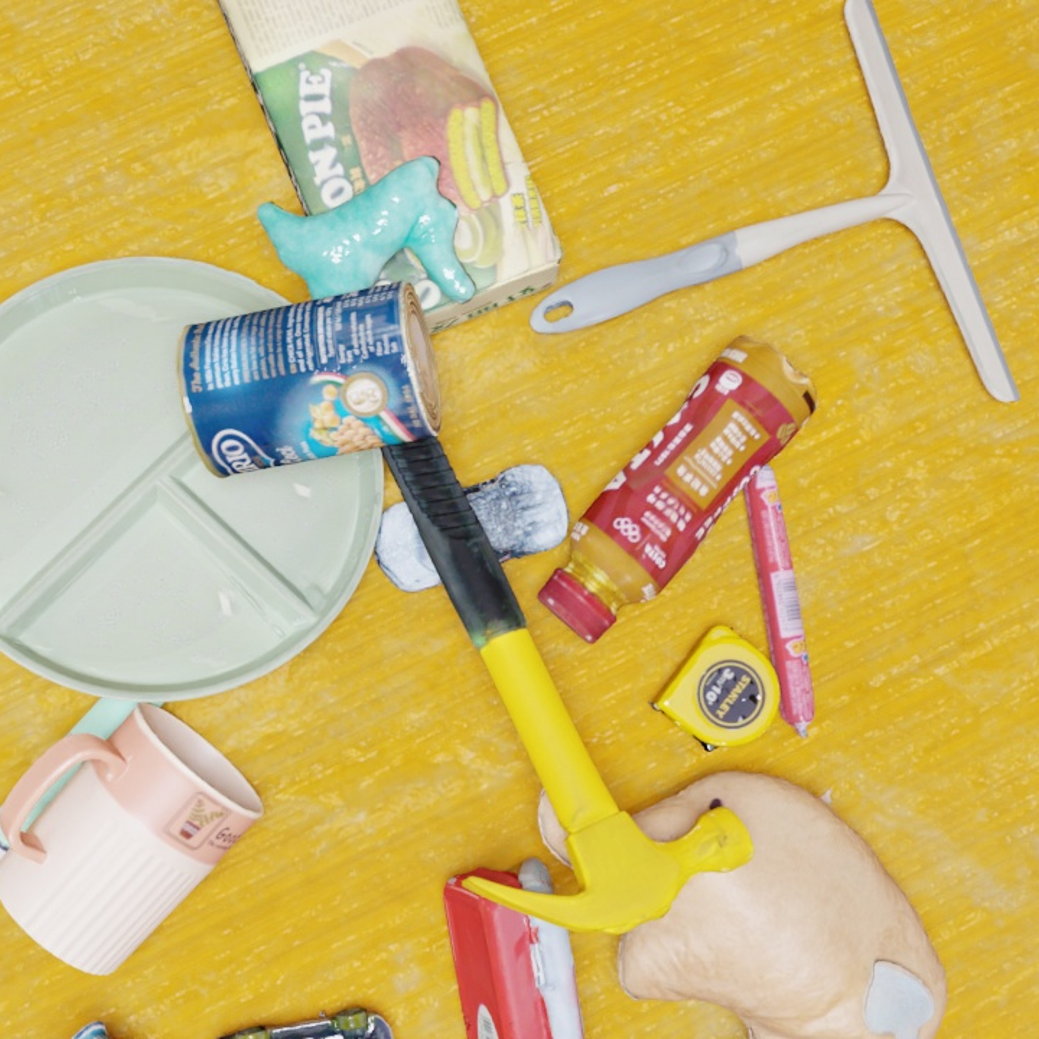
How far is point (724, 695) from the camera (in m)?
0.681
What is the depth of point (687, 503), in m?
0.659
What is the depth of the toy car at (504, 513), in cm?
69.7
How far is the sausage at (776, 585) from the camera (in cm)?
70.8
